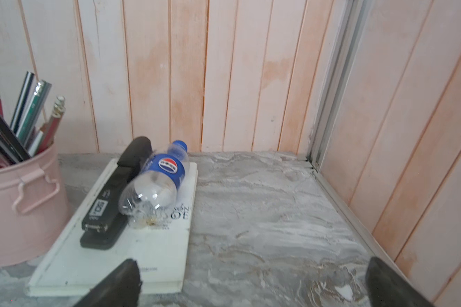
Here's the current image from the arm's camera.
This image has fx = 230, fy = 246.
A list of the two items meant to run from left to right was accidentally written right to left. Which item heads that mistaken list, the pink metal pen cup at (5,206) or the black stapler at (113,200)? the black stapler
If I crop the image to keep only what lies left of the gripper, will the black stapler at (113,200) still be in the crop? yes
